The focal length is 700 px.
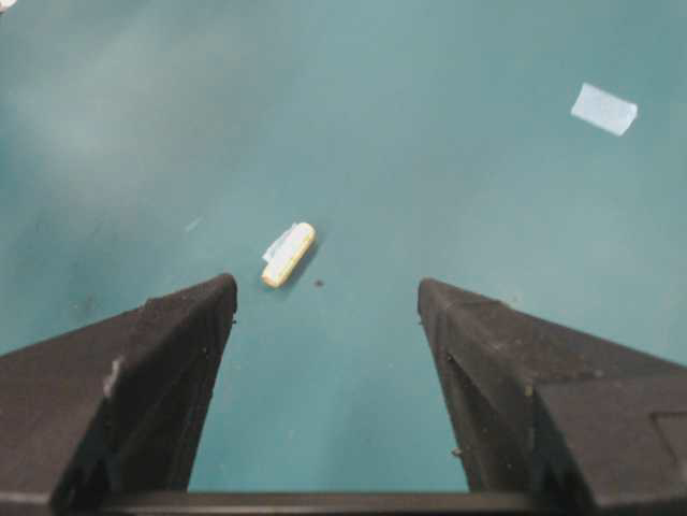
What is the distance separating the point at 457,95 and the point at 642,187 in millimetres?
89

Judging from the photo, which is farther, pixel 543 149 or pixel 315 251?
pixel 543 149

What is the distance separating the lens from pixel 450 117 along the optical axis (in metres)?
0.292

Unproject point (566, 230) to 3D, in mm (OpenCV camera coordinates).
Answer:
(93, -15, 284)

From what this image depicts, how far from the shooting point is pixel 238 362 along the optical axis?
0.776 feet

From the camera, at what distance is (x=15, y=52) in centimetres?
26.1

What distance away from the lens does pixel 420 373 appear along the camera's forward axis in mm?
249

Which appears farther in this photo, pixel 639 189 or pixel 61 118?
pixel 639 189

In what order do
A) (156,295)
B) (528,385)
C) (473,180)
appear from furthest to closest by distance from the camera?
1. (473,180)
2. (156,295)
3. (528,385)

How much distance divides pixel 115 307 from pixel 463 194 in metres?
0.140

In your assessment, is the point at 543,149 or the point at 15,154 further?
the point at 543,149

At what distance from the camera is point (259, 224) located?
0.256m

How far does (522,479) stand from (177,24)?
9.25 inches

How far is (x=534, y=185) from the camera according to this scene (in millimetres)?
289

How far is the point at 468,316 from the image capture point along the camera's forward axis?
11.9cm

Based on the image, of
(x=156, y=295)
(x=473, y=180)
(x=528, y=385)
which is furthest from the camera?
(x=473, y=180)

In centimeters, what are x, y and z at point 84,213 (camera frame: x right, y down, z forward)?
(-8.9, -1.9, 24.4)

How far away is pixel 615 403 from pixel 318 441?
6.34 inches

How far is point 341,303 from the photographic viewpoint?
0.252 m

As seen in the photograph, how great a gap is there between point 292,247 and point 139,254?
53mm

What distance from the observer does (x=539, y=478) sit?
0.091 metres

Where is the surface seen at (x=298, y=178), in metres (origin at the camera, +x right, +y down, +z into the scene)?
(-0.015, -0.034, 0.266)
